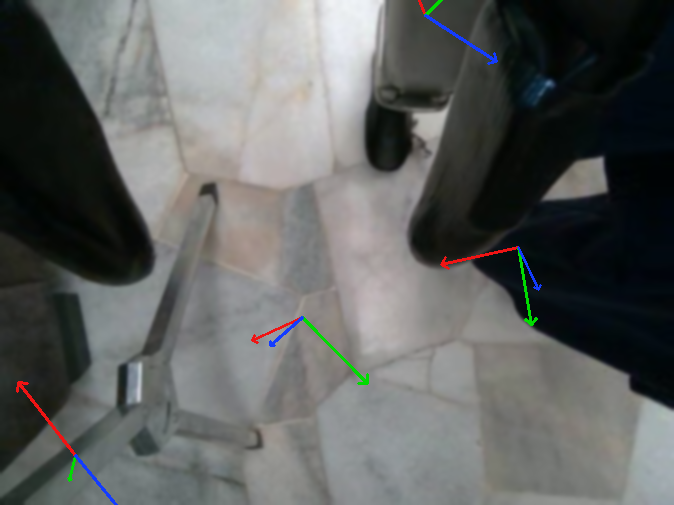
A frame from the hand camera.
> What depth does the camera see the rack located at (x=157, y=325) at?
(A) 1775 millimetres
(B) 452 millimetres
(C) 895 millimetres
B
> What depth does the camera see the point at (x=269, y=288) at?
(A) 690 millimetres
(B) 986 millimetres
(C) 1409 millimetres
A
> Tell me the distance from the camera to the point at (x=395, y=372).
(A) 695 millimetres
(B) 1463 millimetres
A
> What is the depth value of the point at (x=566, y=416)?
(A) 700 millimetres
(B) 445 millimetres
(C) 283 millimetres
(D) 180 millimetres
A
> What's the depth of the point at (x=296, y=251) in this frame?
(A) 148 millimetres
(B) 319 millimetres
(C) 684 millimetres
C
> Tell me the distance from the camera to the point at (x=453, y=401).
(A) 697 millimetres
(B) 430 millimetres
A
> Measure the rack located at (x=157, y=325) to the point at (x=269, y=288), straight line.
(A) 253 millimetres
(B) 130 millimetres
A
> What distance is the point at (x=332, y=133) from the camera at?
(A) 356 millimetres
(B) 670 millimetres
B
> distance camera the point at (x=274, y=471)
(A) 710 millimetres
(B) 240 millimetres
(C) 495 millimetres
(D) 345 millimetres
A
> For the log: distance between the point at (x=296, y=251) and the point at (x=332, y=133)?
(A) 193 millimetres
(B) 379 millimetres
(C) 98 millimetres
A
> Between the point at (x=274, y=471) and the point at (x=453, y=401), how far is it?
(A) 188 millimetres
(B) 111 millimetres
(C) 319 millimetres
C
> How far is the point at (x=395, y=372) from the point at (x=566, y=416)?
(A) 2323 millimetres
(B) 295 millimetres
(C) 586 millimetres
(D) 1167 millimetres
B
